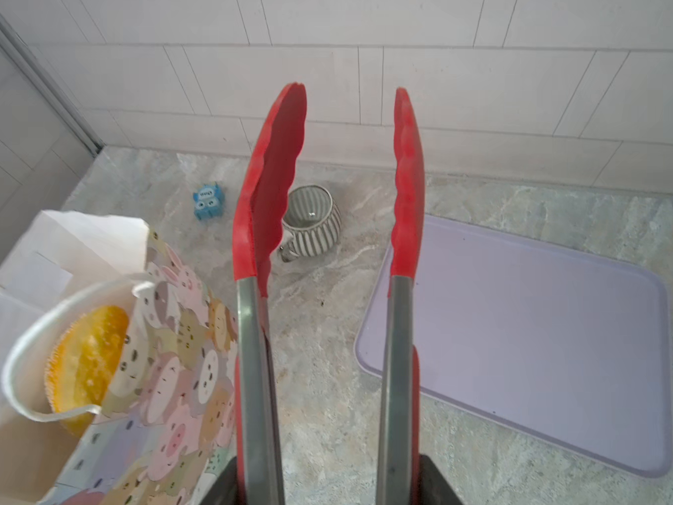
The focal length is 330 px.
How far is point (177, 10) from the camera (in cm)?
50.9
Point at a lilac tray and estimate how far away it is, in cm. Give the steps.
Position in the image: (542, 324)
Edges: (525, 432), (571, 249)
Size in the image = sqrt((571 - 525)**2 + (432 - 249)**2) = 189 px
Physical size ~ 26.8 cm
Depth = focal length * physical size / size in the image = 330 * 26.8 / 189 = 46.8 cm
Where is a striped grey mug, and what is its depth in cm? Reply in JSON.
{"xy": [310, 201], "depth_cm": 54.3}
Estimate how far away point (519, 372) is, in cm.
43.8
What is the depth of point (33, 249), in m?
0.29
